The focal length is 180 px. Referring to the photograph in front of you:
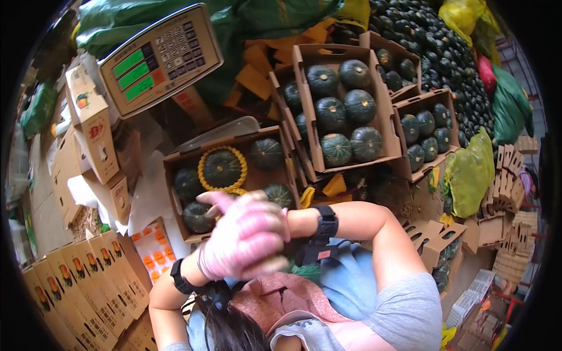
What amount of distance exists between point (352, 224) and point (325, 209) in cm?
5.1

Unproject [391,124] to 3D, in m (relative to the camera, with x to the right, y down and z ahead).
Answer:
(0.283, -0.132, 0.368)

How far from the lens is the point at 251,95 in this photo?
53.8 cm

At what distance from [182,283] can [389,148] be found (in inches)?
20.74

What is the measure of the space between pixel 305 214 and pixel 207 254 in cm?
15.1

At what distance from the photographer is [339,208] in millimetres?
269

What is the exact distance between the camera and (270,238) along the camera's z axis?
191 mm

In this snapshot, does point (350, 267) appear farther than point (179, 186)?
No

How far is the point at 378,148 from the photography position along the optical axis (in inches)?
14.72

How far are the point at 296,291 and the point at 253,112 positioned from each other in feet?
1.786

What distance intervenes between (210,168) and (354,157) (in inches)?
13.21

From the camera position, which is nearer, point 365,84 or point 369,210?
point 369,210

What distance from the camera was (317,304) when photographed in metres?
0.263

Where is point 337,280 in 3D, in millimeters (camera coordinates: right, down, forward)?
(110, 187, 274)

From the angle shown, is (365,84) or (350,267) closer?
(350,267)

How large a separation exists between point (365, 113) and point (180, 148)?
48.8 cm

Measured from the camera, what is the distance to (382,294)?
166 millimetres

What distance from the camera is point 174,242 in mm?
465

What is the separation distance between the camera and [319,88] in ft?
1.158

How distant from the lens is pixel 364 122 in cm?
38.0

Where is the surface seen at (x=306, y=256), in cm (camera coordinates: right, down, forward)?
(4.5, 12.1, 25.6)
